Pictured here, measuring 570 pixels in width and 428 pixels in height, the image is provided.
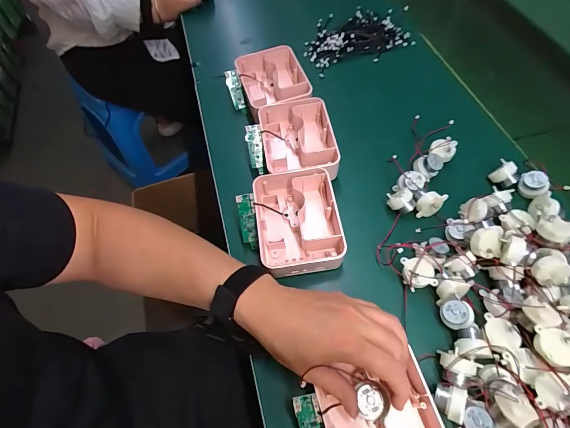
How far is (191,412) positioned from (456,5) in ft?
3.782

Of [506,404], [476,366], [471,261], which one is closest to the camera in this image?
[506,404]

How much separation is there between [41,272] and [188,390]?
22.4cm

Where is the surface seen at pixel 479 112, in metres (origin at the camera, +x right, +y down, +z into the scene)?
(0.299, -0.155, 0.492)

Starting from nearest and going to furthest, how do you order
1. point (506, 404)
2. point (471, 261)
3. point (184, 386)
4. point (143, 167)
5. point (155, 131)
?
point (506, 404), point (471, 261), point (184, 386), point (143, 167), point (155, 131)

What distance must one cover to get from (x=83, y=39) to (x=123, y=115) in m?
0.257

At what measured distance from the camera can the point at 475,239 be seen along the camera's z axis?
35.1 cm

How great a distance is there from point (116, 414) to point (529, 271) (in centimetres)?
49.3

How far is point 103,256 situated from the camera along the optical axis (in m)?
0.326

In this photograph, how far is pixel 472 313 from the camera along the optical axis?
0.336 m

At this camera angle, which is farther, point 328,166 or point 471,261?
point 328,166

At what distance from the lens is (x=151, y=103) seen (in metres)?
1.143

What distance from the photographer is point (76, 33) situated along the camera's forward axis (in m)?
0.748

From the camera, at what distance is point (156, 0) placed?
68.1 centimetres

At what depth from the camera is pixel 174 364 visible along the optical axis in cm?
41.4

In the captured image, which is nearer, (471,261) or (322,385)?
(322,385)

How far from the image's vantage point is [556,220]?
1.164ft

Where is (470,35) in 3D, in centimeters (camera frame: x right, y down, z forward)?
(53.8, -51.8, 93.2)

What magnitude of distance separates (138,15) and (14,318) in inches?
25.82

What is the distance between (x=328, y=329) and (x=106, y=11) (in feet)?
2.406

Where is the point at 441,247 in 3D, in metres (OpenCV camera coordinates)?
(0.179, 0.038, 0.366)

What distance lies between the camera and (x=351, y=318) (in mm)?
277

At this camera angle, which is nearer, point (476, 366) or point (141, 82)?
point (476, 366)
